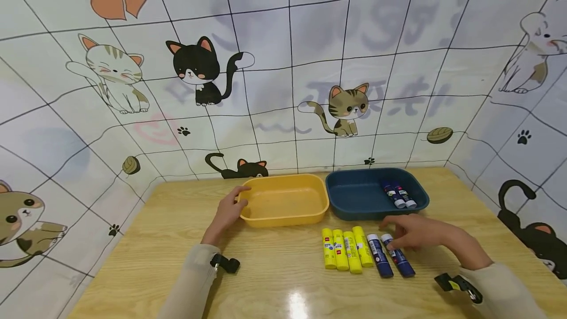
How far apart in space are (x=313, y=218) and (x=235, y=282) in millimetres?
237

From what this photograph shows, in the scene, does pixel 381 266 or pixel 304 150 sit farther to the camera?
pixel 304 150

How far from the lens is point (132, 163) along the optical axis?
2.042 ft

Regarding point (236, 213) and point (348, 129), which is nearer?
point (236, 213)

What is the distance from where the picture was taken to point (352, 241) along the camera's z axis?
48.9cm

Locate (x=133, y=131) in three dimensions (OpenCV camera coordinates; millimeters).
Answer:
(-414, -91, 593)

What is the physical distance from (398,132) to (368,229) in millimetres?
322

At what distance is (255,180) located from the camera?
0.66m

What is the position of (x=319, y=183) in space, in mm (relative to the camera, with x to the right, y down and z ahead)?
(117, 77, 631)

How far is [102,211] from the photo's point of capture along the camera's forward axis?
52.8 centimetres

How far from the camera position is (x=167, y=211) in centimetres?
64.4

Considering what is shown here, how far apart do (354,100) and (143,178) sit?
2.253ft

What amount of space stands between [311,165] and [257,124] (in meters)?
0.24

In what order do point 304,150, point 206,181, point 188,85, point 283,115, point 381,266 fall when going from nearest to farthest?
point 381,266
point 188,85
point 283,115
point 304,150
point 206,181

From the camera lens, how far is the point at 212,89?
1.719ft

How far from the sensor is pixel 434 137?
615 mm

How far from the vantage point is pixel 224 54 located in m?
0.47

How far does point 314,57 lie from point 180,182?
24.10 inches

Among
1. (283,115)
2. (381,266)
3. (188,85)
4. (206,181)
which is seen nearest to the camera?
(381,266)

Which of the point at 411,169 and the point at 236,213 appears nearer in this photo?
the point at 236,213

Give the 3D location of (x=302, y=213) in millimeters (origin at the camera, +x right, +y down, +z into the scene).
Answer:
(62, 165, 590)

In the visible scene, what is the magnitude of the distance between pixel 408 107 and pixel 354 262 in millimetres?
462

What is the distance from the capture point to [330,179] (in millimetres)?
634
